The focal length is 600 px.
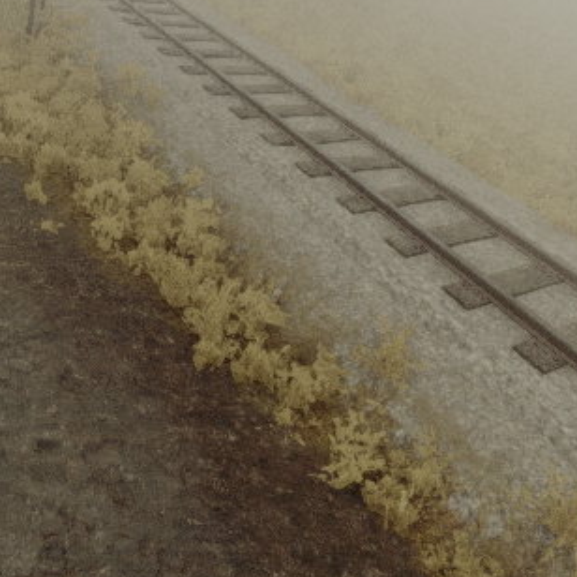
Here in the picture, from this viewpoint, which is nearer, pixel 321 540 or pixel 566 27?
pixel 321 540

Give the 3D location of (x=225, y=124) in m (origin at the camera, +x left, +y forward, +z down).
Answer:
(1.08, 10.06, -2.85)

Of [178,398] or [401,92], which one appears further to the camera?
[401,92]

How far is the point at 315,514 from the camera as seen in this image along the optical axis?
19.3ft

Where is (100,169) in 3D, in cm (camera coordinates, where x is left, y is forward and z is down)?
(279, 846, -176)

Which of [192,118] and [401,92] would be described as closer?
[192,118]

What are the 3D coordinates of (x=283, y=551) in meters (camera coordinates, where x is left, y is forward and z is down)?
(0.10, 5.53, 2.07)

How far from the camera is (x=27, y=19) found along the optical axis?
38.6ft

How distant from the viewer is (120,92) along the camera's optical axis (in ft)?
34.0

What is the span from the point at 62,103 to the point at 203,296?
5104mm

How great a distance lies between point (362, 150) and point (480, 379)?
4907 millimetres

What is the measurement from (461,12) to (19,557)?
94.3 ft

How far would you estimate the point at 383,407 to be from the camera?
659 centimetres

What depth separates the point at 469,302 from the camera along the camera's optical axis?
7780mm

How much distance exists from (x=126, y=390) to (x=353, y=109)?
28.4 ft

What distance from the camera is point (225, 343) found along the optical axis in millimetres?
6889

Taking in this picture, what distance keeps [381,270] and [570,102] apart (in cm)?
1308

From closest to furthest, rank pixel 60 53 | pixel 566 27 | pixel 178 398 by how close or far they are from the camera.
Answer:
pixel 178 398 < pixel 60 53 < pixel 566 27

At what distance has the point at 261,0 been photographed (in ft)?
64.9

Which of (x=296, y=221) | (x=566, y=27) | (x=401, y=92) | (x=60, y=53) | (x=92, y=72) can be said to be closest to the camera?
(x=296, y=221)

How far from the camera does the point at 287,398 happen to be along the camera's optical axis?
20.9 feet

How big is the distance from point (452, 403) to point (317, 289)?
184 cm

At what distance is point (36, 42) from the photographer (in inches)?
422
